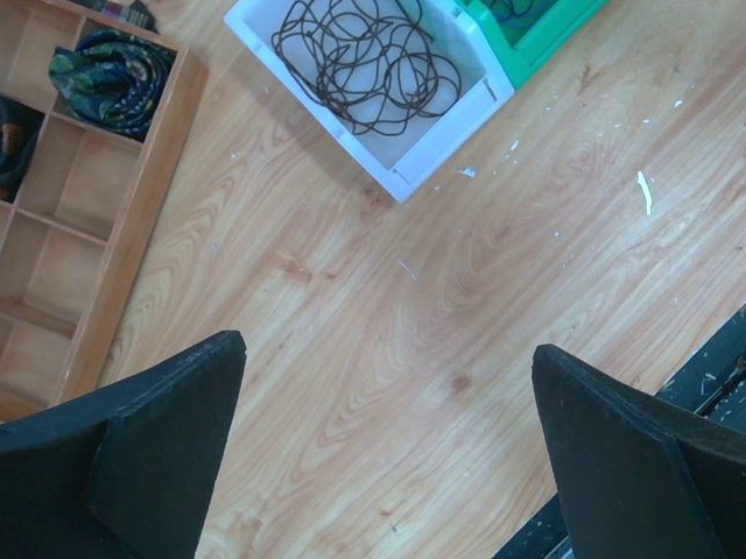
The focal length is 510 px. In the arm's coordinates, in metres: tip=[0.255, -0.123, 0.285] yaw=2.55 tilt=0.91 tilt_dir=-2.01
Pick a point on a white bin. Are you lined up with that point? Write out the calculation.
White bin: at (444, 148)
Where the gripper would land if lowered straight down: (453, 315)
Offset right in the picture: about -0.005 m
Offset up in the picture: about 0.126 m
Picture right, in the arm's axes = (cos(yaw), sin(yaw)) = (cos(2.55), sin(2.55)) = (-0.830, 0.558)
Picture up, in the arm's axes = (-sin(yaw), cos(yaw)) = (-0.558, -0.830)
Move = offset right * picture right + offset up * picture up = -0.005 * (-0.830, 0.558) + 0.126 * (-0.558, -0.830) = (-0.066, -0.107) m
Goal = tip + move = (0.255, -0.123) + (-0.066, -0.107) = (0.189, -0.230) m
Distance to move = sqrt((-0.066)^2 + (-0.107)^2) = 0.126 m
Lined up (within 0.02 m)? 0.126 >= 0.02, so no
